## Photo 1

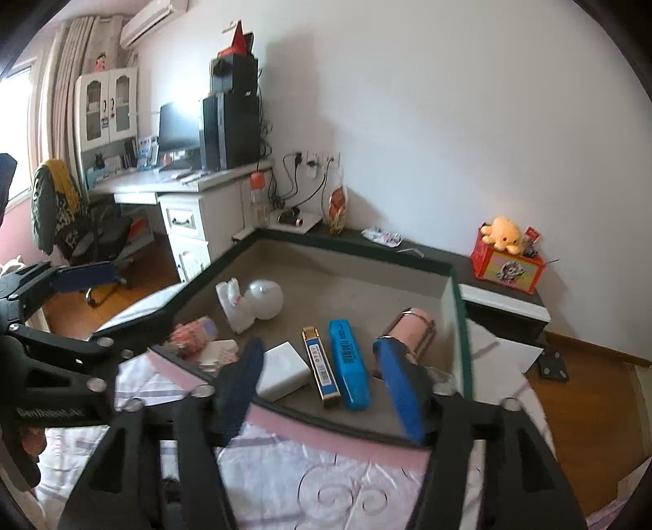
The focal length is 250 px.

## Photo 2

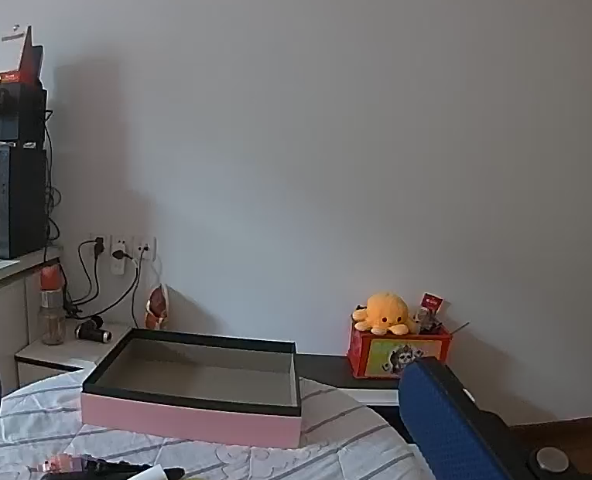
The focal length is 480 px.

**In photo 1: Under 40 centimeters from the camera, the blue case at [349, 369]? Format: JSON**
{"answer": true}

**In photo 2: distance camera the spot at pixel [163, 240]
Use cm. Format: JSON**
{"answer_cm": 165.6}

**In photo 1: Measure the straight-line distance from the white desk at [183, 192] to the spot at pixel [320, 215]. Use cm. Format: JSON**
{"answer_cm": 70.1}

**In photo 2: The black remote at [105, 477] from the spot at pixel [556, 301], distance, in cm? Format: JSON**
{"answer_cm": 187.7}

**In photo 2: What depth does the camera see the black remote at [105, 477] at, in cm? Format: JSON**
{"answer_cm": 40.4}

